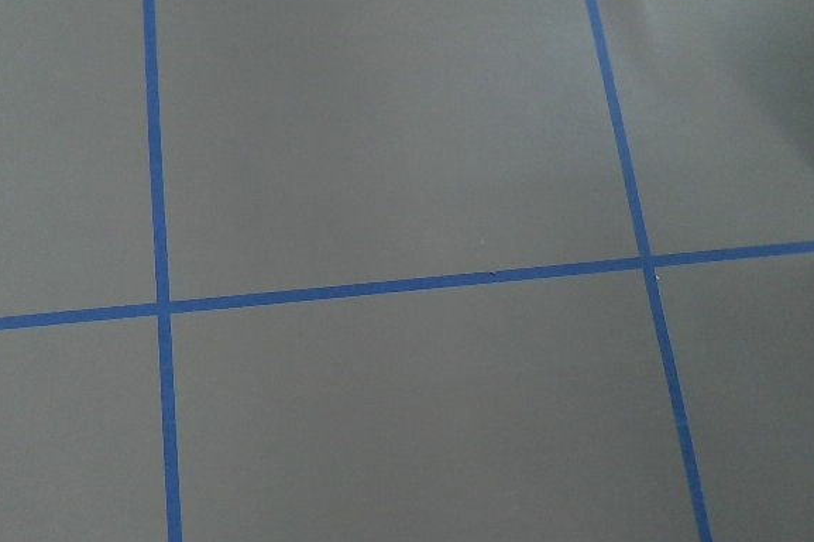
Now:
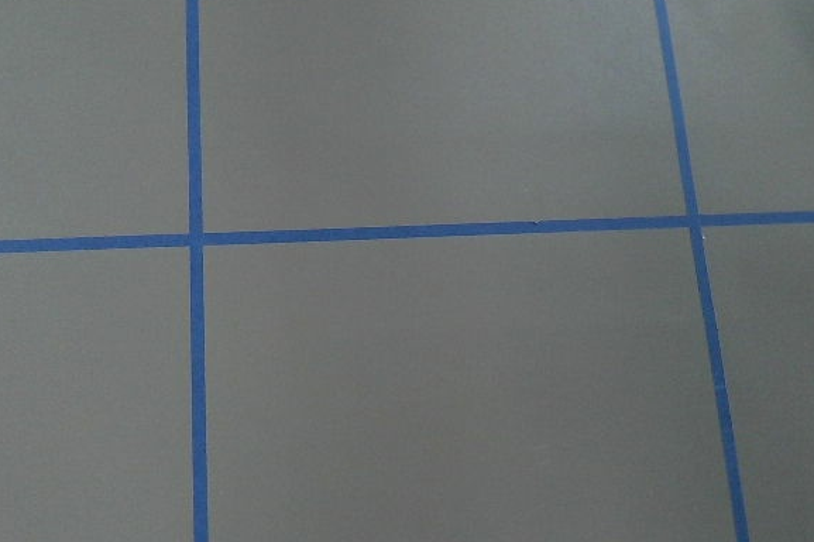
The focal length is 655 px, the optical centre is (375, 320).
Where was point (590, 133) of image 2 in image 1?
[541, 182]
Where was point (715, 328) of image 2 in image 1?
[674, 365]
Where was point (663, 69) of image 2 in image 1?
[609, 117]
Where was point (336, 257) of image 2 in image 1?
[301, 317]
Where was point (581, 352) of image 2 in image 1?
[545, 397]
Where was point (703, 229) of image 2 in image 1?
[656, 269]
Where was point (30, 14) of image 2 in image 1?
out of view
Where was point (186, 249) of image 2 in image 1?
[154, 318]
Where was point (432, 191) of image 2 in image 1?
[391, 247]
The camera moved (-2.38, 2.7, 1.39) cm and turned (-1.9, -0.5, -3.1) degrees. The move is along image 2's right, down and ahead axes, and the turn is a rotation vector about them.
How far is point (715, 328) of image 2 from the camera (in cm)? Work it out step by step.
Same point in image 1: (674, 365)
Lens distortion: small
With the camera's turn undone = (674, 365) rotated by (1.9, 0.5, 3.1) degrees = (678, 360)
Parallax in x = 678 - 715 = -37 px
Pixels from centre = 678 - 375 = 303 px
Depth = (focal length · move right - pixels from centre · move ahead) / parallax = (655 · (-2.38) - 303 · 1.39) / (-37) = (-1558.9 - 421.17) / (-37) = -1980.07 / (-37) = 53.5 cm
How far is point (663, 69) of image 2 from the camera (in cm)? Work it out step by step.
Same point in image 1: (609, 117)
Lens distortion: small
With the camera's turn undone = (609, 117) rotated by (1.9, 0.5, 3.1) degrees = (629, 106)
Parallax in y = 106 - 69 = 37 px
Pixels from centre = 106 - 320 = -214 px
Depth = (focal length · move down - pixels from centre · move ahead) / parallax = (655 · 2.7 - (-214) · 1.39) / 37 = (1768.5 - (-297.46)) / 37 = 2065.96 / 37 = 55.8 cm
